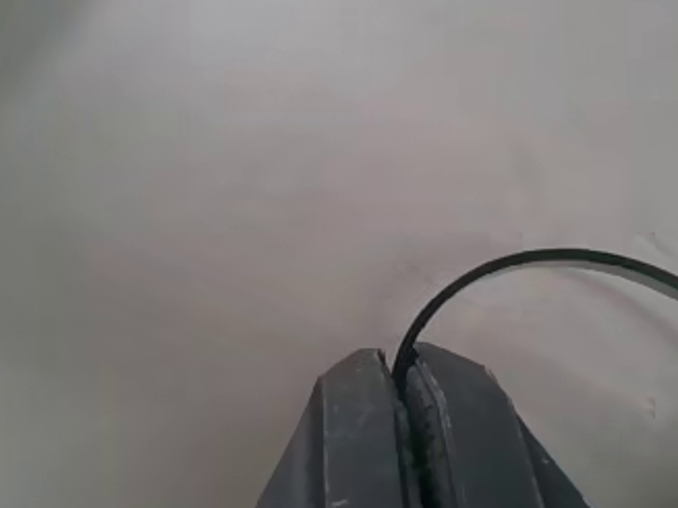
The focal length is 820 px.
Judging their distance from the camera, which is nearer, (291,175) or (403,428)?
(403,428)

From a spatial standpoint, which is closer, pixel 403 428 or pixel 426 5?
pixel 403 428

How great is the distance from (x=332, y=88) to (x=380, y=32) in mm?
12

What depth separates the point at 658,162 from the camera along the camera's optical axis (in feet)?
0.382

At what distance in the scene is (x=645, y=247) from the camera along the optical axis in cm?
11.1

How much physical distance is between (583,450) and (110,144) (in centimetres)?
8.1

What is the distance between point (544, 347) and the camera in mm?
107

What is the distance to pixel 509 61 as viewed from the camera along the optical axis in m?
0.126

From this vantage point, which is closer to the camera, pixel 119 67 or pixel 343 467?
pixel 343 467

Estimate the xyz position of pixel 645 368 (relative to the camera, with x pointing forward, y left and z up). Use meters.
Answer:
(0.105, -0.039, -0.015)

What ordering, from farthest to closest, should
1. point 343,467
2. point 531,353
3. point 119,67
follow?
1. point 119,67
2. point 531,353
3. point 343,467

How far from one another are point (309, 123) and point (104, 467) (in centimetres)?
5.8

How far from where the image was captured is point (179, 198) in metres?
0.121

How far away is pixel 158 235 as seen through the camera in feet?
0.388

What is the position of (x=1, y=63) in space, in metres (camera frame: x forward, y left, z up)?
(0.132, 0.054, 0.030)

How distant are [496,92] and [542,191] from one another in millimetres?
18

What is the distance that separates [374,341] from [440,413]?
0.028 meters

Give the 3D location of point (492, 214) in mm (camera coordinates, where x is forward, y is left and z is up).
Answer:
(115, -21, 5)

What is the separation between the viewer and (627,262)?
0.363 feet

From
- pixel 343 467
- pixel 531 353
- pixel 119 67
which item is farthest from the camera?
pixel 119 67

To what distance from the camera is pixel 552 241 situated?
11.3 centimetres

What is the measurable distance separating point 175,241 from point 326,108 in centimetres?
3.0

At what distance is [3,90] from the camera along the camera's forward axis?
5.13 inches
